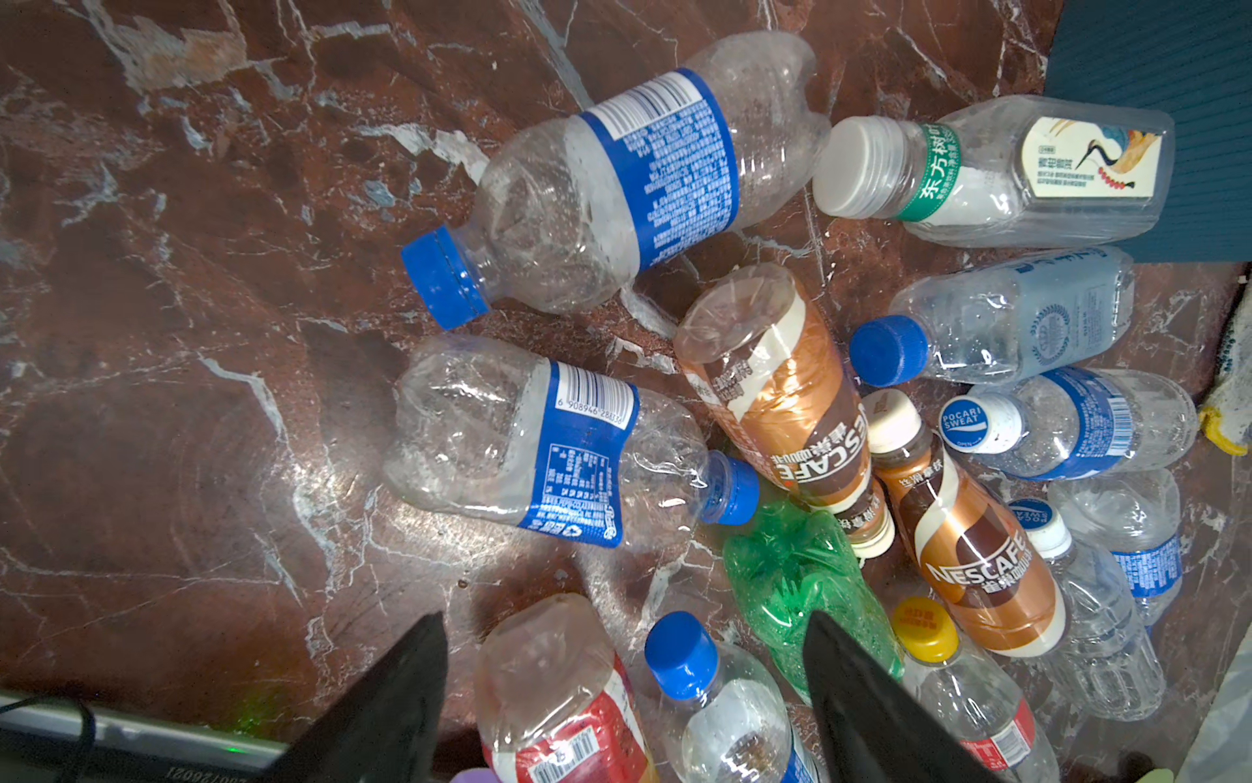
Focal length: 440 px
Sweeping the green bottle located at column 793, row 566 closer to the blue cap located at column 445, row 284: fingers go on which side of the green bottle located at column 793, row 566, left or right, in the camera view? right
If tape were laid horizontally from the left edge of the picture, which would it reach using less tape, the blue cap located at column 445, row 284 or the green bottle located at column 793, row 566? the blue cap
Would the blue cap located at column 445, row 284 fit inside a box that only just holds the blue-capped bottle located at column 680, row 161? yes
